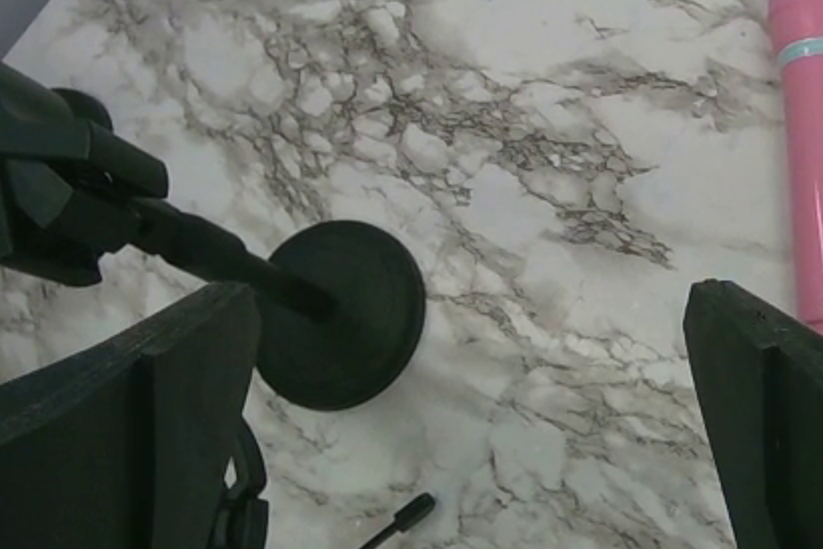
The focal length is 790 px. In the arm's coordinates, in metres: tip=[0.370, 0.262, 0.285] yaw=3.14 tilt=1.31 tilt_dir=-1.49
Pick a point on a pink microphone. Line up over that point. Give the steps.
Pink microphone: pixel (813, 13)
Spot straight below the gripper: (646, 454)
Error right in the picture: about 0.107 m
Error up in the picture: about 0.202 m
Picture right, in the arm's axes = (cos(yaw), sin(yaw)) = (cos(3.14), sin(3.14)) = (-1.000, 0.002)
Picture up, in the arm's axes = (-sin(yaw), cos(yaw)) = (-0.002, -1.000)
Move = error right * picture right + error up * picture up = 0.107 * (-1.000, 0.002) + 0.202 * (-0.002, -1.000) = (-0.107, -0.202) m
Goal = tip + move = (0.370, 0.262) + (-0.107, -0.202) = (0.263, 0.060) m
Length of the move = sqrt((-0.107)^2 + (-0.202)^2) = 0.229 m
Already lined up (within 0.02 m)? 0.229 >= 0.02, so no
